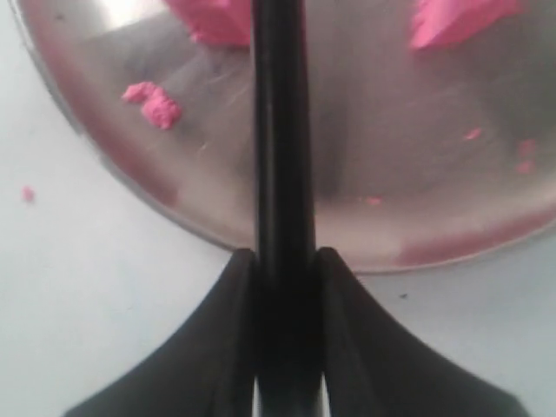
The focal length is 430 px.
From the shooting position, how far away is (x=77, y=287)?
191 mm

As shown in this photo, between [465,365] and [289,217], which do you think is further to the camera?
[465,365]

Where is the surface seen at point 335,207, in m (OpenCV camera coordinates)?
(0.023, 0.007, 0.168)

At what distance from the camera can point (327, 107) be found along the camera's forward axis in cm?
16.6

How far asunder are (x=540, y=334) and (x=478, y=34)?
0.407ft

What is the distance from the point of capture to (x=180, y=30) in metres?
0.170

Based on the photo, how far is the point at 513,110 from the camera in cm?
16.0

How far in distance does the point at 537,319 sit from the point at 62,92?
0.703 feet

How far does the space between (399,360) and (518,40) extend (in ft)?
0.450

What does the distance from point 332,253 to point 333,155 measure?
0.200ft

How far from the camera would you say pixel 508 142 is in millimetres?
161

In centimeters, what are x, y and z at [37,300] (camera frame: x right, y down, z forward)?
(-10.7, 5.0, 19.3)

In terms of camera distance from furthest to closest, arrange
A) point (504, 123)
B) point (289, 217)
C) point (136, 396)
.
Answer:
point (504, 123)
point (289, 217)
point (136, 396)

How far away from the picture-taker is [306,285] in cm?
10.8

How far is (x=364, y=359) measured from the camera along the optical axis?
69mm

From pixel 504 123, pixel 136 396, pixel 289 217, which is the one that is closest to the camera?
pixel 136 396

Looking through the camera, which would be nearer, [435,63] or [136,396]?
[136,396]

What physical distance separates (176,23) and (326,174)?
8.4 centimetres

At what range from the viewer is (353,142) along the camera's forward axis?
0.166 metres

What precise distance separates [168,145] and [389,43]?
0.094 metres

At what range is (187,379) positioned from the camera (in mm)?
66

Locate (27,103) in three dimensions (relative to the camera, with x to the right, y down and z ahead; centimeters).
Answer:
(-10.8, -3.7, 18.7)
